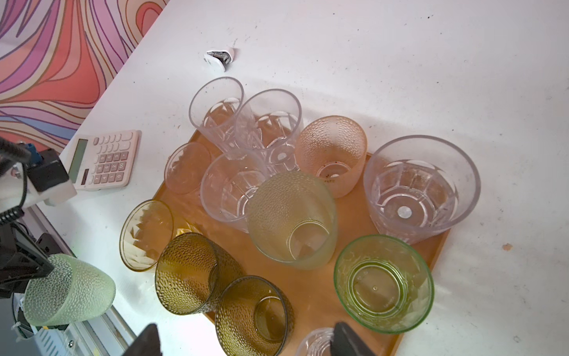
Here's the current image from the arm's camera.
Q1. Pixel x=471, y=169 or the orange-brown tray at x=317, y=297: which one is nearer the camera?
A1. Pixel x=471, y=169

Q2. closer one? pixel x=288, y=90 / pixel x=58, y=1
A2. Pixel x=288, y=90

Q3. Tell which is farther away: pixel x=172, y=44 or pixel x=328, y=49.
A3. Pixel x=172, y=44

